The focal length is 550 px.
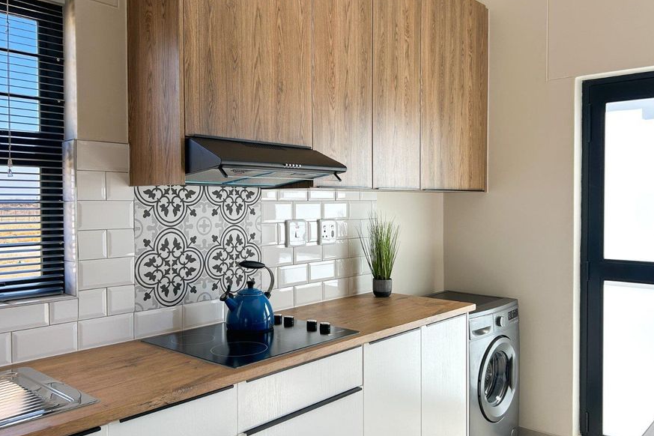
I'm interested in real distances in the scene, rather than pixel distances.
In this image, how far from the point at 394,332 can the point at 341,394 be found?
391mm

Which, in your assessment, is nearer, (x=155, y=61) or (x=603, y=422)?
(x=155, y=61)

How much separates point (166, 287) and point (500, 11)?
2.69 metres

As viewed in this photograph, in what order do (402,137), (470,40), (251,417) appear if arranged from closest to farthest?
(251,417) → (402,137) → (470,40)

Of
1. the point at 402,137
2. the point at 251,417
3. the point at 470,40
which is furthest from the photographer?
the point at 470,40

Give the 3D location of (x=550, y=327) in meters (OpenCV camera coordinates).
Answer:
(1.37, 0.67, 3.32)

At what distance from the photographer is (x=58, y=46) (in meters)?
2.03

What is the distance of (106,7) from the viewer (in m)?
2.07

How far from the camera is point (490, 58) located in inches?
140

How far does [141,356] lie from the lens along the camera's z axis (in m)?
1.89

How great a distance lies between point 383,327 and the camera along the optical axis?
230 centimetres

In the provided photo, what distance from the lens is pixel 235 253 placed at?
252 cm

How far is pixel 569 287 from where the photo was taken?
324 centimetres

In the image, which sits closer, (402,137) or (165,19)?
(165,19)

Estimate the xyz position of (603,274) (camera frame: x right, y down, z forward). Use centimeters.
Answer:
(163, 33, 321)

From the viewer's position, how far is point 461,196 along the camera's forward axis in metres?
3.70

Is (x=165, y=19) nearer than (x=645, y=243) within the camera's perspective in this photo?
Yes

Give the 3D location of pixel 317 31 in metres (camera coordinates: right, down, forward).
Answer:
(-0.04, -0.80, 2.37)

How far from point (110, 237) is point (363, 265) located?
156 centimetres

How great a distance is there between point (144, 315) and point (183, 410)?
0.69 metres

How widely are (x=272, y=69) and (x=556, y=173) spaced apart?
1.97 meters

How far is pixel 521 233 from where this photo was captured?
342 cm

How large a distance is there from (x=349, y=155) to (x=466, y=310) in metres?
1.03
